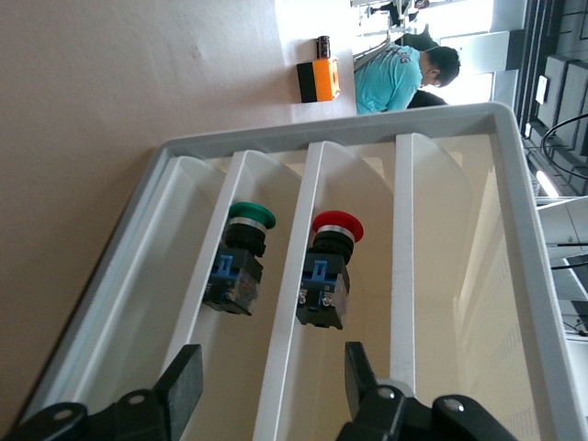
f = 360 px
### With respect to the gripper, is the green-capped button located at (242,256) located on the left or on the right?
left

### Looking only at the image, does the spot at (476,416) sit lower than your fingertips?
yes

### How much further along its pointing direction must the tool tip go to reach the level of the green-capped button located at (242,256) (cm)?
8.1 centimetres

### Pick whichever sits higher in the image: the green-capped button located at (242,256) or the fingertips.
the green-capped button located at (242,256)

